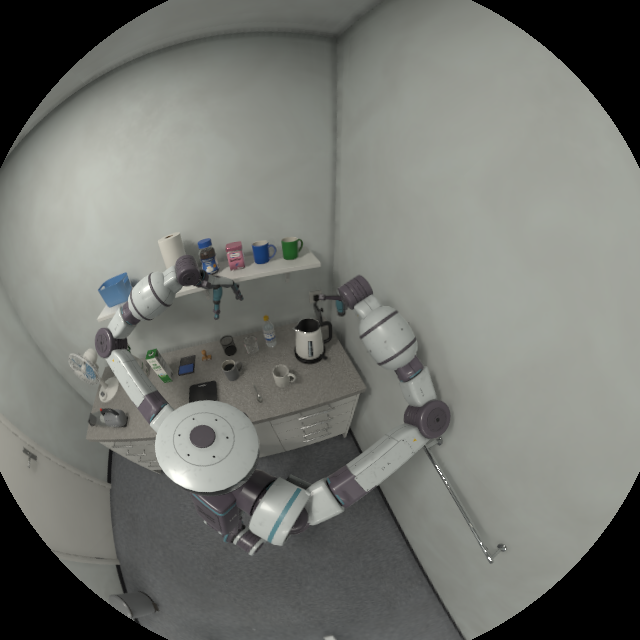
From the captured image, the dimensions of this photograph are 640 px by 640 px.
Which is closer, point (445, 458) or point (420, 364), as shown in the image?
point (420, 364)

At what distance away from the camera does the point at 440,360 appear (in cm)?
58.9

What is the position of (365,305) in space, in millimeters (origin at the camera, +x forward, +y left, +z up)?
(590, -128, 41)

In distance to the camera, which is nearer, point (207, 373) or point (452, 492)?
point (452, 492)

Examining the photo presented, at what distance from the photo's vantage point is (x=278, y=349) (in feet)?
4.090

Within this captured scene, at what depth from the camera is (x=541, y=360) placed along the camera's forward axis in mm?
264

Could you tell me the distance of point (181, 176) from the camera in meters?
0.671

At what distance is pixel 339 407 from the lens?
1.179 m

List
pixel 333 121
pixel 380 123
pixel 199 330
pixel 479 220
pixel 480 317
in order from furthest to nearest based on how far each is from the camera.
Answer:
pixel 199 330 → pixel 333 121 → pixel 380 123 → pixel 480 317 → pixel 479 220

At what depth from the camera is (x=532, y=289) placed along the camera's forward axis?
0.889ft

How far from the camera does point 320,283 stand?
4.352ft

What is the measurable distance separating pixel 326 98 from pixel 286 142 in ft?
1.074

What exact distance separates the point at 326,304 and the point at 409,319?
0.796m

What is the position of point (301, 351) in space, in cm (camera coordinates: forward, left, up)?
(113.4, 9.9, -16.9)

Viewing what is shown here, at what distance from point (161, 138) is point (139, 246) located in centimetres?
54.9

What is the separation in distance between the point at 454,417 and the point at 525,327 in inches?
15.19

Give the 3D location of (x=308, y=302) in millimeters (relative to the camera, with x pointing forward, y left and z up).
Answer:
(1386, 75, 114)

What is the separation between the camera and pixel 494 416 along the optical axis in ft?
1.283

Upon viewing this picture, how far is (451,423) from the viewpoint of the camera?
21.97 inches

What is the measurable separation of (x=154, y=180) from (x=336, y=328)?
4.653ft

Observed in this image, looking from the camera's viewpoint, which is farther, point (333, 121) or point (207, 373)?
point (207, 373)

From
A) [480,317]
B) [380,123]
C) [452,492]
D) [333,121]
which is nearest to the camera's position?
[480,317]

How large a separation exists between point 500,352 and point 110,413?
5.450 ft
